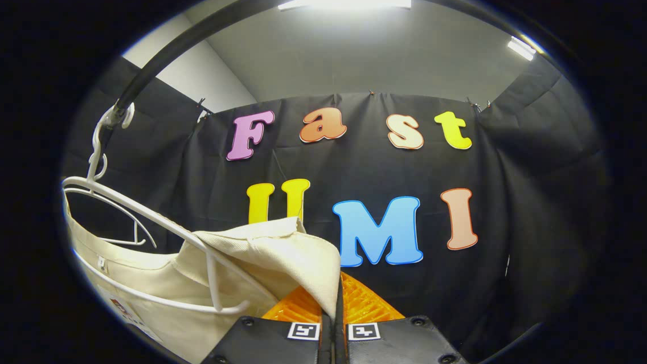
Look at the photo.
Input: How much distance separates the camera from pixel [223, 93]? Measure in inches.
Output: about 74.5 in
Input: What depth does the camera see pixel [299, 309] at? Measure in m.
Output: about 0.078 m
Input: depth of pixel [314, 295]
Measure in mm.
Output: about 85 mm
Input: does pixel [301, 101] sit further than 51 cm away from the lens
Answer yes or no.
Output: yes
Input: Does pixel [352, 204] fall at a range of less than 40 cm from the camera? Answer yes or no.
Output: no
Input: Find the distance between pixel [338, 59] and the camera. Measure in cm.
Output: about 179.2 cm
